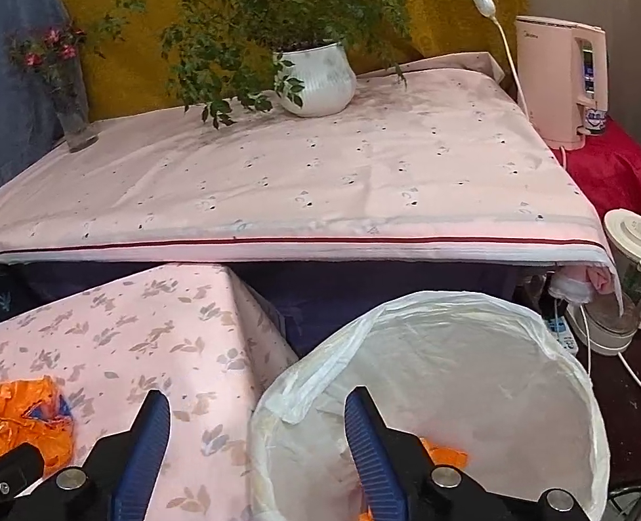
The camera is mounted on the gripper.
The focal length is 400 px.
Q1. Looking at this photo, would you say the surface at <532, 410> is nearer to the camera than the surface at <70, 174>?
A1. yes

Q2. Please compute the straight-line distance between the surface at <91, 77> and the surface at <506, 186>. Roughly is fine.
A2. They're about 120 cm apart.

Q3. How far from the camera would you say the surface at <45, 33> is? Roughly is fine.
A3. About 82 cm from the camera.

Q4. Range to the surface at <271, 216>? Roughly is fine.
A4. About 46 cm from the camera.

